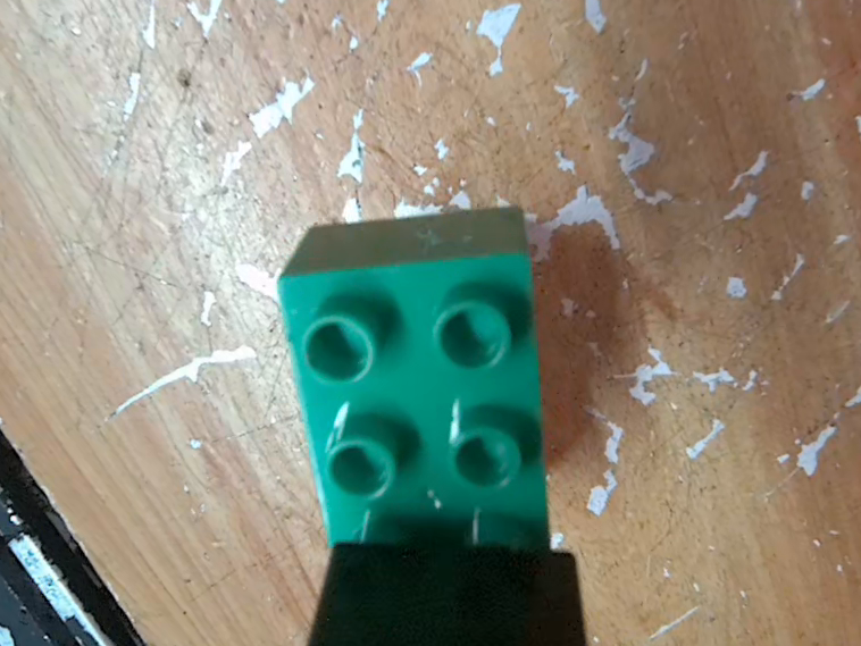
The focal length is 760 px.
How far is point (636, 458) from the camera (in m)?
0.237
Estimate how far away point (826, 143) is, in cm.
19.9
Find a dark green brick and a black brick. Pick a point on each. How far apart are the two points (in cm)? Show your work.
Dark green brick: pixel (419, 374), depth ≈ 9.4 cm
Black brick: pixel (443, 619), depth ≈ 8.9 cm
Difference across the image ≈ 2.6 cm
Depth difference = 9.4 - 8.9 = 0.5 cm
Distance = √(difference across the image² + depth difference²) = √(2.6² + 0.5²) = 2.6 cm
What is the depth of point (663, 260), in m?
0.213
